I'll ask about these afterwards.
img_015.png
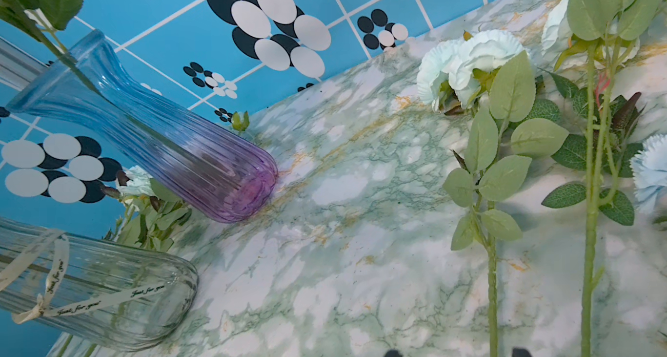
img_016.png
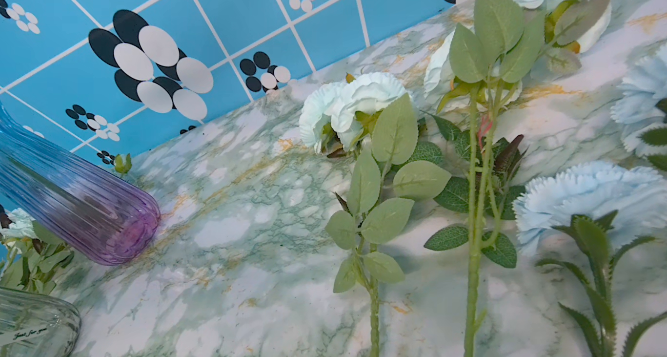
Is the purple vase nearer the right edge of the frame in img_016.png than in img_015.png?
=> No.
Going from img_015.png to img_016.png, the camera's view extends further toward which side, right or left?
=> Right.
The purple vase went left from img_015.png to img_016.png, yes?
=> Yes.
